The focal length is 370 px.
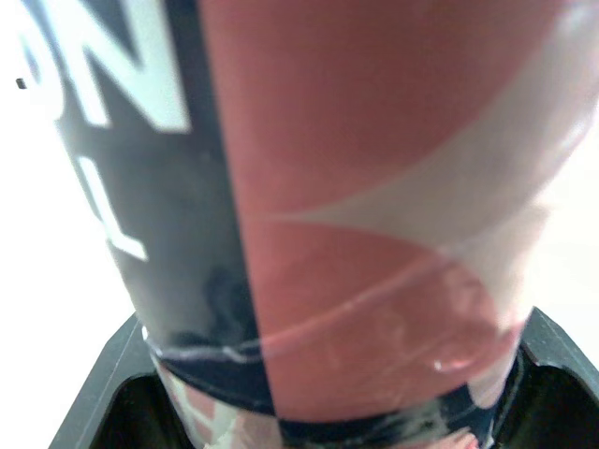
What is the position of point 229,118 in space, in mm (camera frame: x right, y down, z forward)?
(-7, -11, 38)

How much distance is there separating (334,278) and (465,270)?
0.77 inches

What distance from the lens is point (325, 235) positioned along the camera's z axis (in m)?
0.04

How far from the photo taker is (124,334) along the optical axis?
67 mm

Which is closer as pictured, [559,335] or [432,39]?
[432,39]

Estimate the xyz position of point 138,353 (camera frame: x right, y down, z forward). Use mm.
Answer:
(-28, 22, 63)

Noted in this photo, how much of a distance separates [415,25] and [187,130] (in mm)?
25

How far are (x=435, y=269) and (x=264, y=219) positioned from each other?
0.94 inches

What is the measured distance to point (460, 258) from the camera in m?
0.05

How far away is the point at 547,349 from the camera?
0.06 meters

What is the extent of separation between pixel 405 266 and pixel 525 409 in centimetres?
4.1

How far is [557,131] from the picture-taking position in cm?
5.4

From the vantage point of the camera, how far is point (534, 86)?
0.143 feet

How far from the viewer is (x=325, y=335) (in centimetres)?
4.9

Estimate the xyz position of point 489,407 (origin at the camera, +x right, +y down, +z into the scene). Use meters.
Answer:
(0.032, 0.031, 0.062)

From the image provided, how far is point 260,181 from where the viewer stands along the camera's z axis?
0.04m

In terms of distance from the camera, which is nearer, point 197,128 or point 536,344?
point 197,128

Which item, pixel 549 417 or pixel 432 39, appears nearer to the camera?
pixel 432 39

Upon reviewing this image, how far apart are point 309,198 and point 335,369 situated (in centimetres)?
2.6

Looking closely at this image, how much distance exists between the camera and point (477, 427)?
0.204ft
